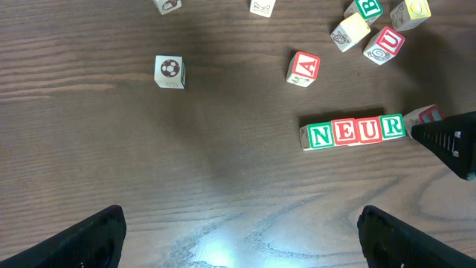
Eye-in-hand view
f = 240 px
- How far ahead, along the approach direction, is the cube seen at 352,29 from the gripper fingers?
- In the gripper's forward direction, the gap from the tips to the cube seen at 352,29 measures 25.5 centimetres.
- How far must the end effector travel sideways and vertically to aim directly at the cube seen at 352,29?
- For a straight-on approach to the cube seen at 352,29, shift the end effector 14.1 centimetres to the right and 5.8 centimetres up.
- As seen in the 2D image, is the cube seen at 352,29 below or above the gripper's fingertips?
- The cube seen at 352,29 appears above the gripper's fingertips in the 2D image.
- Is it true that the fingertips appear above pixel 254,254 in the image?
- Yes.
